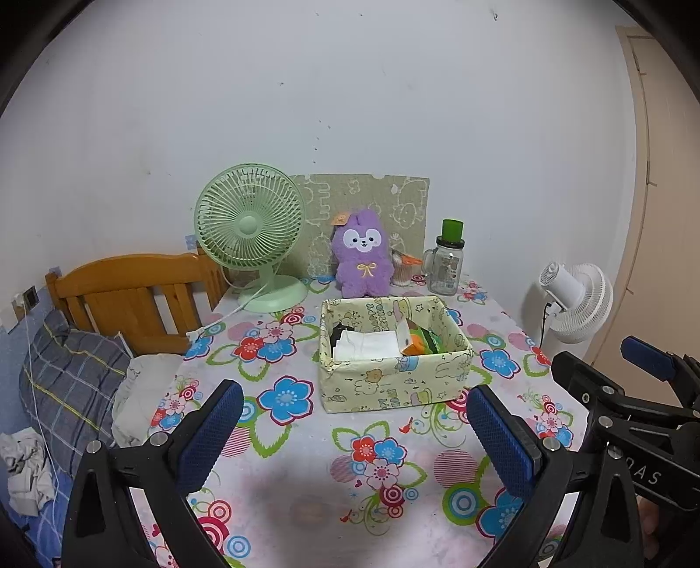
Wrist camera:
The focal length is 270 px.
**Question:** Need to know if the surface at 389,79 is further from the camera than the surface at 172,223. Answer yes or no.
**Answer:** no

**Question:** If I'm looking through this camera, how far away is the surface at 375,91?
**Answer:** 513 mm

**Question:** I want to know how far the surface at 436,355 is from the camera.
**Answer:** 312 mm

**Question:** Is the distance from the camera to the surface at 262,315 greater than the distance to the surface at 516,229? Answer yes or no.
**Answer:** no

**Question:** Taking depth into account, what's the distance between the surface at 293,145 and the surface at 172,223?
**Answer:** 403 mm

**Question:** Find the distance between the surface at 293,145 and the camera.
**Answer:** 571 mm

